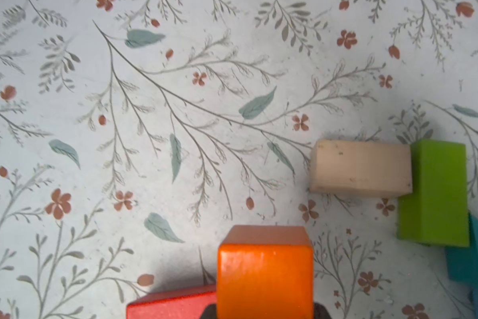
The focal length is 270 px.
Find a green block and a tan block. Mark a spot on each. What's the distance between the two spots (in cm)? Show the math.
Green block: pixel (432, 210), depth ~ 16.1 cm
Tan block: pixel (355, 168), depth ~ 16.7 cm
Gap across the image ~ 5.0 cm
Depth gap = 16.7 - 16.1 = 0.6 cm
Total distance = sqrt(gap across the image**2 + depth gap**2) = sqrt(5.0**2 + 0.6**2) = 5.0 cm
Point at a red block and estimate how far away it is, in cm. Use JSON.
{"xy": [161, 316], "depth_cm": 14.9}
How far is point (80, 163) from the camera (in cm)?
19.7
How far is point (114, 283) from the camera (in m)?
0.179
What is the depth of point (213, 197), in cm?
19.2
